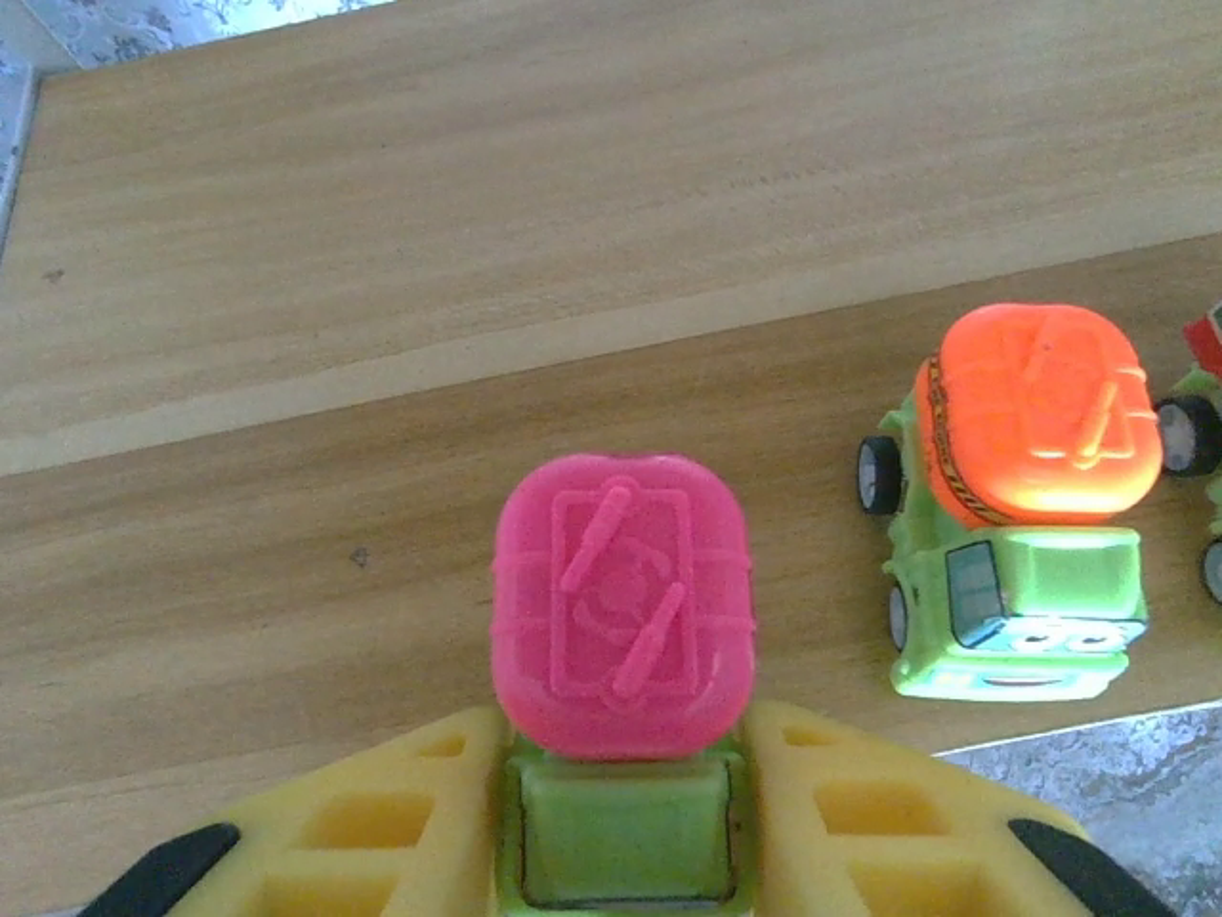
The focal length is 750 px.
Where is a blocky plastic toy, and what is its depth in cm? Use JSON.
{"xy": [1020, 444], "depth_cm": 8.8}
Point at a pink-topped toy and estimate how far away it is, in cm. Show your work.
Position in the image: (625, 616)
Edge pixels: (622, 457), (622, 759)
Apparent span = 759 − 457 = 302 px
Physical span ≈ 2.9 cm
Distance from the camera = focal length × physical span ÷ apparent span = 750 × 2.9 ÷ 302 = 7.2 cm
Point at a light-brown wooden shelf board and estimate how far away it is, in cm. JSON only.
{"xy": [417, 195], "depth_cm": 16.4}
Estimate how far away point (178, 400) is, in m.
0.149
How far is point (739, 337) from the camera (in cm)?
14.1
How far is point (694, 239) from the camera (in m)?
0.151
